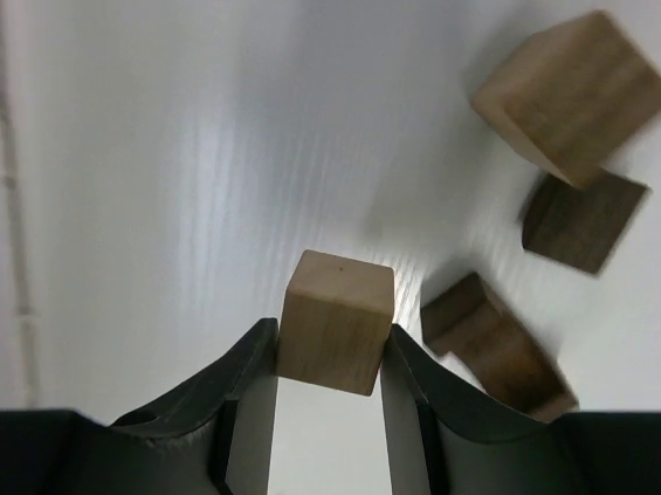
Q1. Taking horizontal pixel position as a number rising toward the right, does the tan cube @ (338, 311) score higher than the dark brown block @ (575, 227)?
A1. no

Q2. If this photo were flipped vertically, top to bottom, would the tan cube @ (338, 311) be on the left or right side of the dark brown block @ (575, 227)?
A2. left

